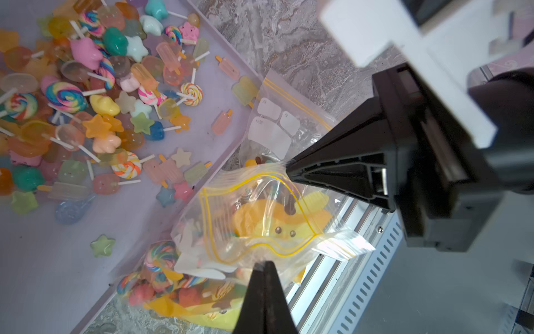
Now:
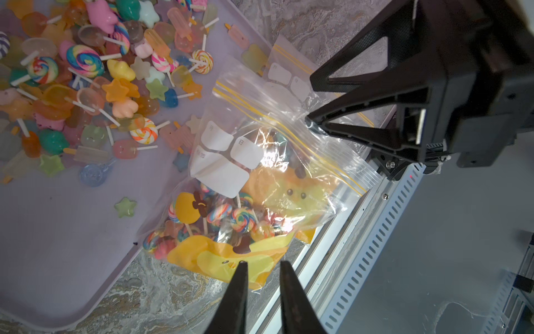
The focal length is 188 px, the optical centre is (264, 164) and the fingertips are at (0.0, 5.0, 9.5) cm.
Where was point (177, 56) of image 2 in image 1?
[164, 90]
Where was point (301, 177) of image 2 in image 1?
[291, 214]
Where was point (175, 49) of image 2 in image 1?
[163, 83]
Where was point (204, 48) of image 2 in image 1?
[193, 81]
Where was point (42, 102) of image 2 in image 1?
[18, 139]
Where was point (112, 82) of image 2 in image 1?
[93, 118]
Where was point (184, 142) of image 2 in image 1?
[169, 175]
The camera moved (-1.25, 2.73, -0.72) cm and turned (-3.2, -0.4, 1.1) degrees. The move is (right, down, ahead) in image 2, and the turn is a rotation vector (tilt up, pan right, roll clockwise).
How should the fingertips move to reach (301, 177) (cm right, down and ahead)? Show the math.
In image 1: (291, 214)
Lens distortion: small, but non-square pixels can throw off triangulation
Depth ≈ 18.2 cm
Right of the camera = (x - centre x) * depth / focal length = (301 - 264) * 18.2 / 188 = 3.6 cm
Down from the camera = (y - centre y) * depth / focal length = (177 - 164) * 18.2 / 188 = 1.3 cm
Offset = (right, down, depth) - fingertips = (3.6, 1.3, 18.2) - (0.0, 5.0, 9.5) = (3.6, -3.7, 8.7) cm
Between the fingers? no
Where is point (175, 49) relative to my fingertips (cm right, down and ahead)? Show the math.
In image 1: (163, 83)
Lens distortion: small, but non-square pixels can throw off triangulation
Depth ≈ 21.3 cm
Right of the camera ≈ -10.1 cm
Down from the camera ≈ -12.2 cm
Offset = (right, down, depth) - fingertips = (-10.1, -12.2, 21.3) - (0.0, 5.0, 9.5) = (-10.1, -17.2, 11.8) cm
Between the fingers? no
